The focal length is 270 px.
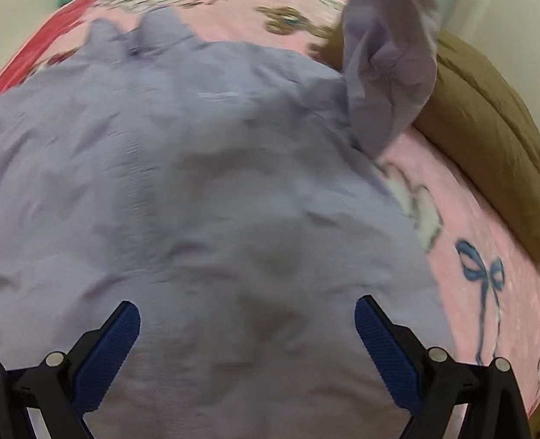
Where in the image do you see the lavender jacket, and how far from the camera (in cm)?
(175, 208), 20.0 cm

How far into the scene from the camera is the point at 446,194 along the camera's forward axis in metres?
0.319

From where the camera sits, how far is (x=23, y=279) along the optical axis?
4.93 inches

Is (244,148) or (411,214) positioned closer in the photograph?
(244,148)

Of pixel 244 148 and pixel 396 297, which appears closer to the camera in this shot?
pixel 396 297

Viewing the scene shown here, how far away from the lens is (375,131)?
0.261 metres

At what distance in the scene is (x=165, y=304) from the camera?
0.552 ft

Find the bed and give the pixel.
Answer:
[481,217]

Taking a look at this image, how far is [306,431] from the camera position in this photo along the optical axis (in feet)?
0.456

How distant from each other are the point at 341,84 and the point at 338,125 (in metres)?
0.071

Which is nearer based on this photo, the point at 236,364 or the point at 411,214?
the point at 236,364

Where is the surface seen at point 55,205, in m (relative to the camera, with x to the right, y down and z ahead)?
(-0.172, -0.014, 0.164)

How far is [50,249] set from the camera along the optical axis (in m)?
0.147

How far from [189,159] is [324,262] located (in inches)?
5.57

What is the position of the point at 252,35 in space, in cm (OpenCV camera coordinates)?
(-2.7, -37.1, 44.3)

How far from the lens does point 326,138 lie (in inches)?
11.21

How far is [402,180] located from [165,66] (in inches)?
13.44

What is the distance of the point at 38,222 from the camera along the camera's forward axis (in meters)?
0.152

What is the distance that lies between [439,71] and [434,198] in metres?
0.207
